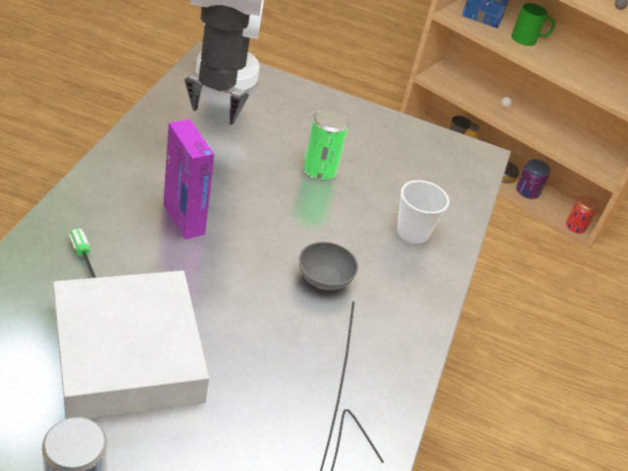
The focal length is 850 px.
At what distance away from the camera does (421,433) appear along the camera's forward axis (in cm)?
123.6

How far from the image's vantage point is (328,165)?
1588 mm

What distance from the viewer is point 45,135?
8.600 feet

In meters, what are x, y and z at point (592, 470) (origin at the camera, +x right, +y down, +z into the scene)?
(0.678, 0.573, 2.065)

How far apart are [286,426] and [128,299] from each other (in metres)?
0.29

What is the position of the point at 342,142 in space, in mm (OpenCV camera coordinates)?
(53, -171, 1570)

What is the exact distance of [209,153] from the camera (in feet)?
4.38

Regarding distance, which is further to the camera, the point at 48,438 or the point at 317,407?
the point at 317,407

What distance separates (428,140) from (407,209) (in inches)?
13.20

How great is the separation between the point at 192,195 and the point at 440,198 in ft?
1.46

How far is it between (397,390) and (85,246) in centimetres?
53.8

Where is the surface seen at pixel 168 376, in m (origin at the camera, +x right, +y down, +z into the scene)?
(-0.197, 0.191, 1.164)

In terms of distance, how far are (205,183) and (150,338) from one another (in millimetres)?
287

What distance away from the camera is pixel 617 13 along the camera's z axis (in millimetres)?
2308

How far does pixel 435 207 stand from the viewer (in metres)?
1.53

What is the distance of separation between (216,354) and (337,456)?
239 millimetres

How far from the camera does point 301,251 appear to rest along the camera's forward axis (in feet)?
4.64

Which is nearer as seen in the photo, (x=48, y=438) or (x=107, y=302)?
(x=48, y=438)

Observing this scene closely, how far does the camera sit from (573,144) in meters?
2.64

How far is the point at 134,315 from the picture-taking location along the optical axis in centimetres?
123.0
